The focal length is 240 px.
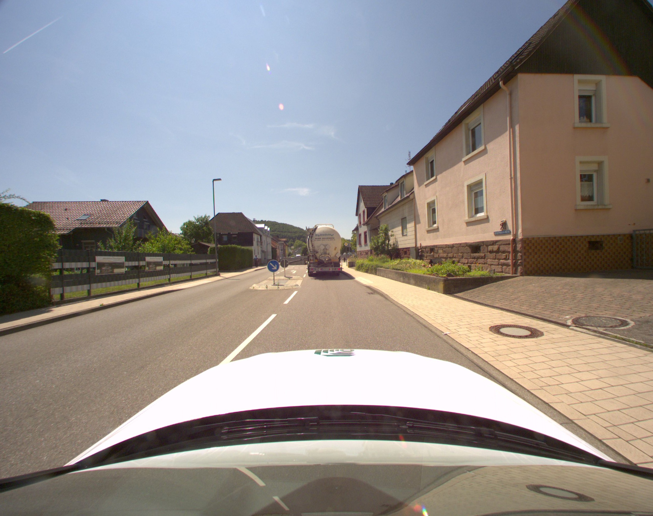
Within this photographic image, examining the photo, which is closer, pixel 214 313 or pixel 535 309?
pixel 535 309

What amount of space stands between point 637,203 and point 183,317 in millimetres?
15554

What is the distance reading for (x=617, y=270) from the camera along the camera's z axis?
838cm

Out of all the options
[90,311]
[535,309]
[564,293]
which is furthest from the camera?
[90,311]

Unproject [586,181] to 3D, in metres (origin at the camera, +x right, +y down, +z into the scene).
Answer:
(9.43, -2.72, 9.00)

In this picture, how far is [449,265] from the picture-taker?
9.98 meters

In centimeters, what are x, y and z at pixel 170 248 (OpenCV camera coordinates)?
(-1240, -58, 1883)

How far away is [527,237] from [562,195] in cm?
202

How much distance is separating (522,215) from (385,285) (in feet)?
18.9

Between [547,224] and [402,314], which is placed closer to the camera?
[402,314]

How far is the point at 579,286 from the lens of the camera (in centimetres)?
634

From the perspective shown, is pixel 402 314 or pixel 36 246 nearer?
pixel 402 314

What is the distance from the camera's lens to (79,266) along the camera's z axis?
854 centimetres

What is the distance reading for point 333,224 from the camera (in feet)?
57.8

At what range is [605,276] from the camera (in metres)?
7.19

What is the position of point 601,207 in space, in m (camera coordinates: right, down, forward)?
(9.66, -1.72, 8.74)

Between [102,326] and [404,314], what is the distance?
23.3 ft

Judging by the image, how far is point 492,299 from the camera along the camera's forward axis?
6.91 meters

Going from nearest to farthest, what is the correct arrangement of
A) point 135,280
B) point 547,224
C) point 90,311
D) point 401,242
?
point 90,311 < point 547,224 < point 135,280 < point 401,242

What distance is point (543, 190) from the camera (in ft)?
28.2

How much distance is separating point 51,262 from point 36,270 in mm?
550

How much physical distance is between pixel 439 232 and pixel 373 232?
1568 cm

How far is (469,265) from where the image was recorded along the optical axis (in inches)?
447
